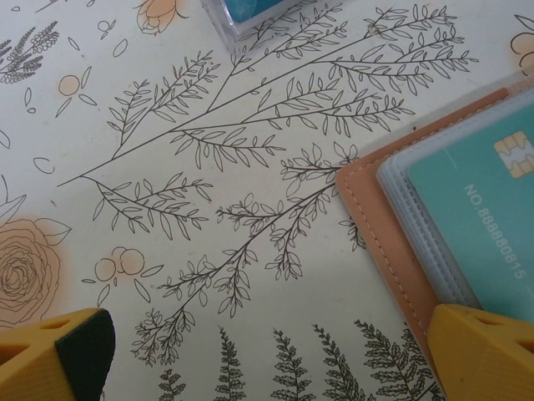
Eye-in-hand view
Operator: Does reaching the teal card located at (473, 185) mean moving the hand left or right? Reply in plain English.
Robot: I'm going with right.
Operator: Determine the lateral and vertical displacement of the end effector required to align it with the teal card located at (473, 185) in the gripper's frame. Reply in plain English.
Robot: Shift 0.057 meters to the right and 0.036 meters up.
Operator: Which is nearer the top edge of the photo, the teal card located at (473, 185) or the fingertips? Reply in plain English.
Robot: The teal card located at (473, 185) is closer to the top edge than the fingertips.
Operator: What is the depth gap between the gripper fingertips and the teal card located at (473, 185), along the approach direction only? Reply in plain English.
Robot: Roughly 0.016 meters.
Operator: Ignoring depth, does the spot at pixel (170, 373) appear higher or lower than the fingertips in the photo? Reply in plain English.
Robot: In the photo, the spot at pixel (170, 373) appears lower than the fingertips.
